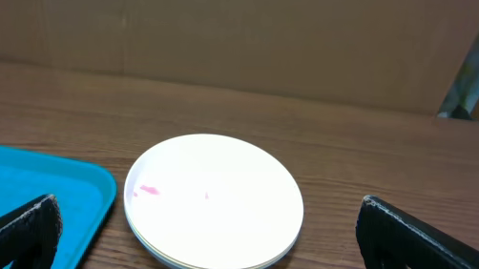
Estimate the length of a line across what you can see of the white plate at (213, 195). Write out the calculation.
Actual size ≈ 17.9 cm
Opposite edges: (125, 202), (301, 202)
Size in the image = 301 - 125 = 176 px
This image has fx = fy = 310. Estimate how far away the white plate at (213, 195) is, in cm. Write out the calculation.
Depth = focal length · actual size / size in the image = 310 · 17.9 / 176 = 31.5 cm
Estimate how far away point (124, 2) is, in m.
0.568
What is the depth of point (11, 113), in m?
0.468
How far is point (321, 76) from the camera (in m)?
0.601
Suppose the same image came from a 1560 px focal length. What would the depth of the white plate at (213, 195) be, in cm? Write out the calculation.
Depth = focal length · actual size / size in the image = 1560 · 17.9 / 176 = 158.7 cm
